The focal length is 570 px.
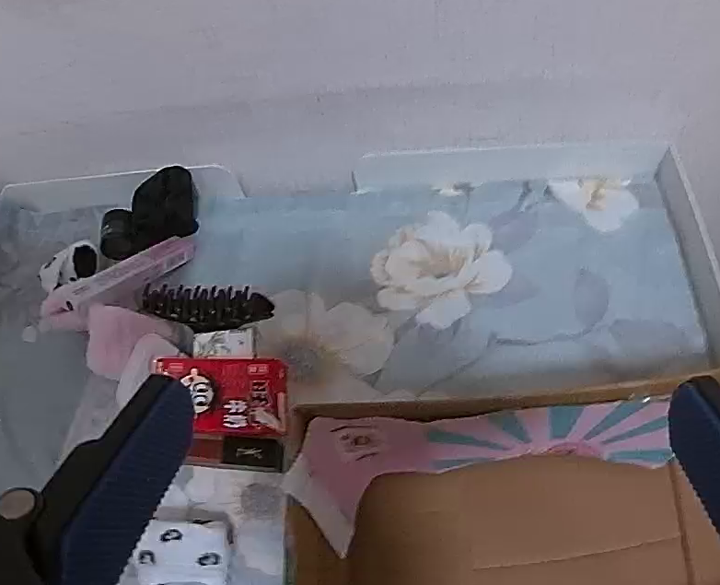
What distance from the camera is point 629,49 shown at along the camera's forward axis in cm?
35.3

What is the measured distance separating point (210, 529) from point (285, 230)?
0.234 meters

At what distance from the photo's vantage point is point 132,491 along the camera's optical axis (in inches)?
3.31

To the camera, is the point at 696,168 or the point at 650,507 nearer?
the point at 650,507

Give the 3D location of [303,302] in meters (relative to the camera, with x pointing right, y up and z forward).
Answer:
(-0.041, -0.008, 0.414)

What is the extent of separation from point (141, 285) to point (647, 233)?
406 millimetres

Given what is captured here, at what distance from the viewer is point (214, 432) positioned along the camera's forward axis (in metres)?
0.366

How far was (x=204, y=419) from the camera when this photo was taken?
1.209 ft

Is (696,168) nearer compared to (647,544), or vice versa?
(647,544)

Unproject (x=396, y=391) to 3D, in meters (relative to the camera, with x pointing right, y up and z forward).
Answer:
(0.023, -0.066, 0.376)

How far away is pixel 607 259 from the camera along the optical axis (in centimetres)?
40.9

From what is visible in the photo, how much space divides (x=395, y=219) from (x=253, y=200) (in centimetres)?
12.1

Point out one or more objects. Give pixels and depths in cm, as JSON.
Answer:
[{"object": "red box", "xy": [237, 394], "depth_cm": 37.1}, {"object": "rolled sock", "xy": [186, 551], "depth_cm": 34.4}, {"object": "comb", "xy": [209, 307], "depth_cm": 41.0}, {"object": "cardboard box", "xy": [522, 560], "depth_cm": 31.8}]

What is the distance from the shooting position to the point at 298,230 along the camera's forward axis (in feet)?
1.463

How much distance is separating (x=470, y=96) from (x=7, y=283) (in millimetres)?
440

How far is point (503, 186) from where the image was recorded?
1.448 ft

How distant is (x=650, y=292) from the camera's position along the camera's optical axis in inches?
15.52
